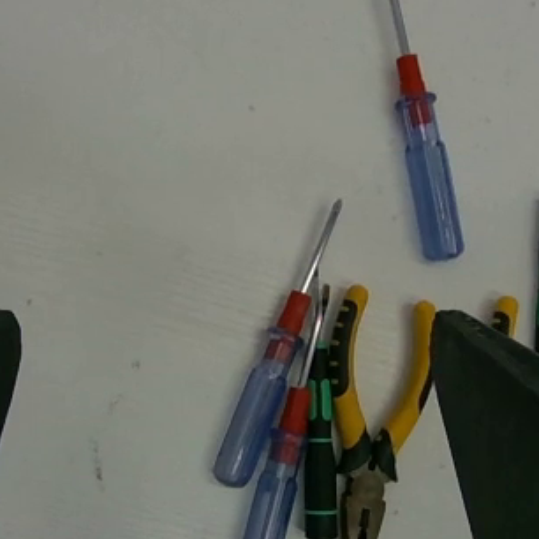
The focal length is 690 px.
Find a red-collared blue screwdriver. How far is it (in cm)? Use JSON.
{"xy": [266, 384], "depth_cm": 33.7}
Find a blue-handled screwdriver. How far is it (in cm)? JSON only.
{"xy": [427, 155], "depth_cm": 37.5}
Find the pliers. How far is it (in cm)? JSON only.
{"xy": [369, 464], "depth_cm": 34.4}
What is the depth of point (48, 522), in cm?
31.9
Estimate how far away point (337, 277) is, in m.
0.368
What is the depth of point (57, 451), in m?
0.326
